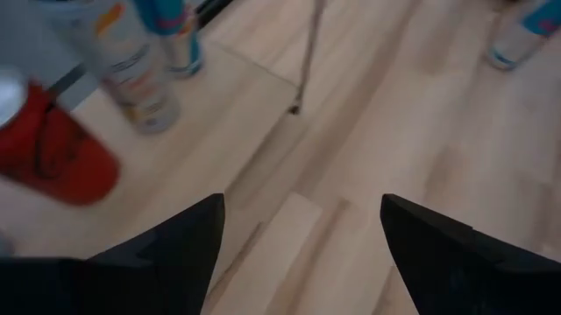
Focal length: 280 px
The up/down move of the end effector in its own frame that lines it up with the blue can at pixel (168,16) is 91mm up.
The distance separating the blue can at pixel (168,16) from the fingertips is 241mm.
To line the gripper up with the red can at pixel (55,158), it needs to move 170mm to the left.
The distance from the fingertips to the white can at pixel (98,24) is 182mm.
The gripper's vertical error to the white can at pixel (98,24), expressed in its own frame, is 76mm up.
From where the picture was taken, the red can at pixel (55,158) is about 198mm away.
